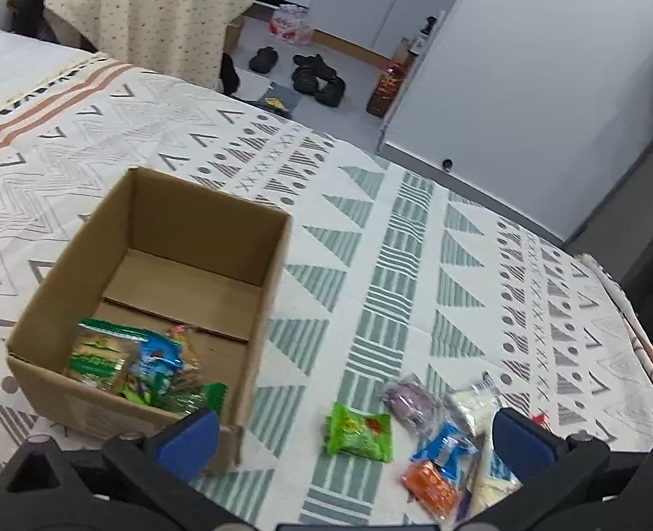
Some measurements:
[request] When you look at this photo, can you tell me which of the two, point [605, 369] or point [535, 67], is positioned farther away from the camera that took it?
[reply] Point [535, 67]
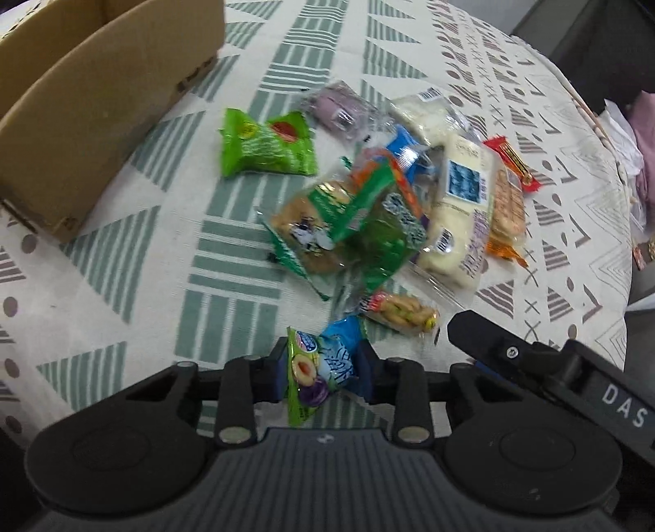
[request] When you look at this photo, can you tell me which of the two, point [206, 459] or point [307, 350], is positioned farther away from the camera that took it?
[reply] Point [307, 350]
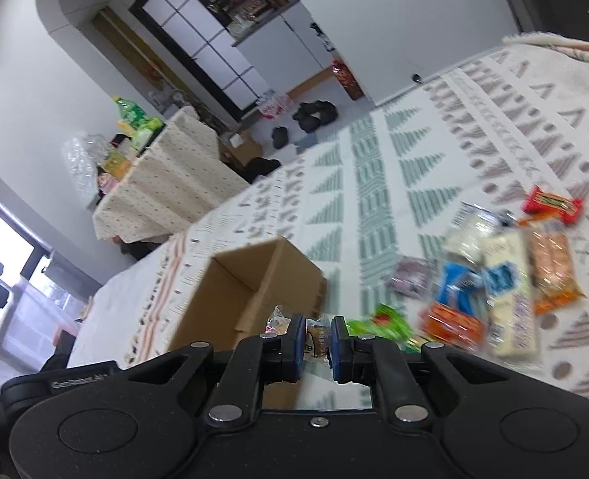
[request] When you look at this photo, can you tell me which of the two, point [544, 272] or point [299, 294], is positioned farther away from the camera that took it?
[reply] Point [299, 294]
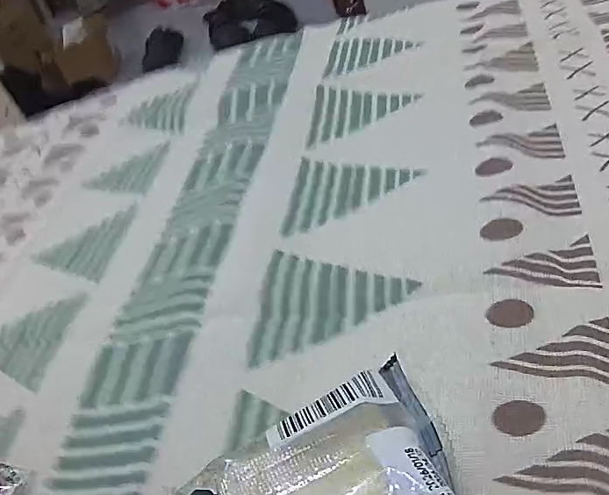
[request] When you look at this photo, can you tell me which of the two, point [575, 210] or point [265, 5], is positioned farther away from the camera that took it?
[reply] Point [265, 5]
